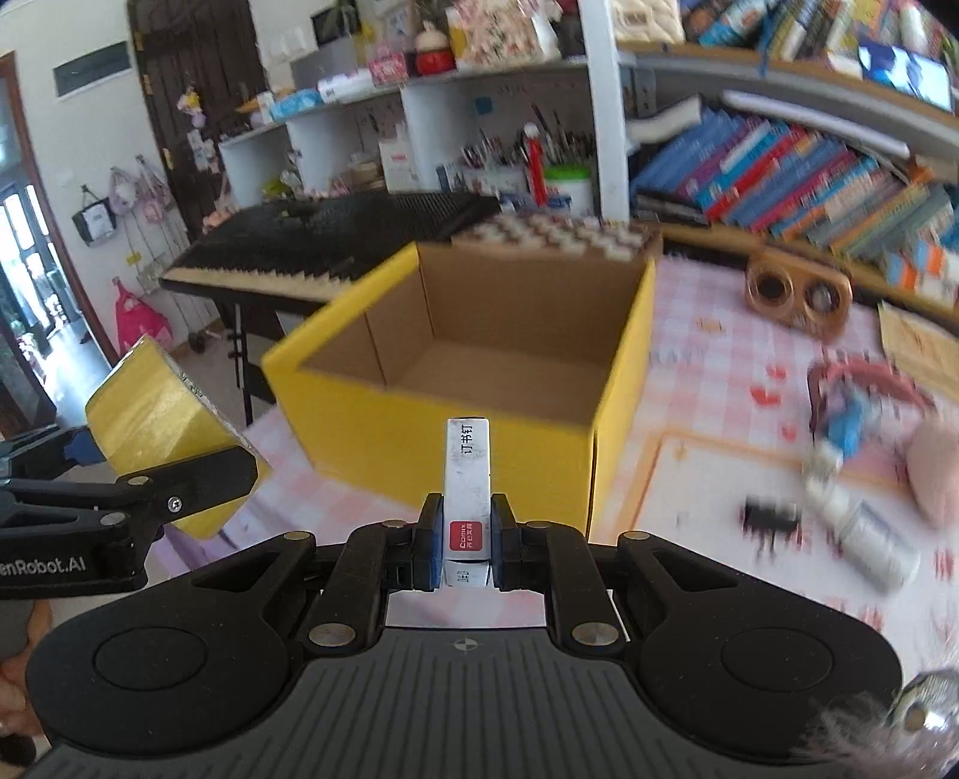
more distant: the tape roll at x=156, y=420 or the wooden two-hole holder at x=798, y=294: the wooden two-hole holder
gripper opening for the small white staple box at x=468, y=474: 0.5 in
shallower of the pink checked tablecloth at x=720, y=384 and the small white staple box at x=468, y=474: the small white staple box
